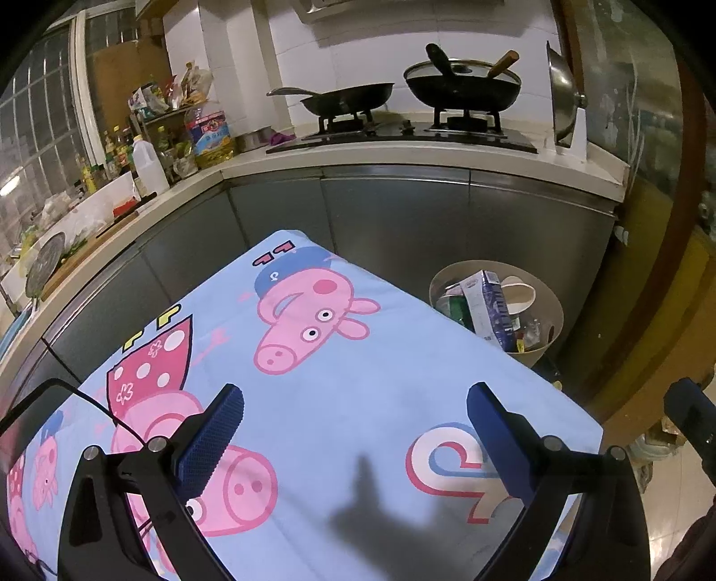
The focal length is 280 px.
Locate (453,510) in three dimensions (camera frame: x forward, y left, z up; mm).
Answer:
(172, -84, -170)

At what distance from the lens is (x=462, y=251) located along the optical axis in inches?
25.02

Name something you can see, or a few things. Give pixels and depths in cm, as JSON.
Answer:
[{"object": "light blue cartoon-pig cloth", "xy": [358, 393], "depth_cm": 26.5}, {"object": "grey kitchen counter", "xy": [403, 157], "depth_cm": 53.3}, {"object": "blue-and-white carton", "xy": [490, 304], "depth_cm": 33.1}, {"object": "beige round trash bin", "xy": [548, 309], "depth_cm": 35.8}]

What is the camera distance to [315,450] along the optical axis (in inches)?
8.97

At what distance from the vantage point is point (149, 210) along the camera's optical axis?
587 millimetres

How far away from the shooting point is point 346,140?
2.082 feet

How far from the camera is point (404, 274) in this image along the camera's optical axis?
765 mm

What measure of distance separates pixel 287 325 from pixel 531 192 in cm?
54.6

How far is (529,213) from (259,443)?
64.1cm

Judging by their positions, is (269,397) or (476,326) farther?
(476,326)

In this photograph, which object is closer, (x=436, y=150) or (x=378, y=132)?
(x=436, y=150)

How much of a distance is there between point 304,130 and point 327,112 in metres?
0.479

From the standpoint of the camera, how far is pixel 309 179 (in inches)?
26.83

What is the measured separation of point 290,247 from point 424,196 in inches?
13.23

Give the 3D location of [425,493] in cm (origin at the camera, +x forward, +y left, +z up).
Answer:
(18.8, -6.1, -15.8)

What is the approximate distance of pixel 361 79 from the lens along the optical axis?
830mm

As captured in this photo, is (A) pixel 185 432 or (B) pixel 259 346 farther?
(B) pixel 259 346

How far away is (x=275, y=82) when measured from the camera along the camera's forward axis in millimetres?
899
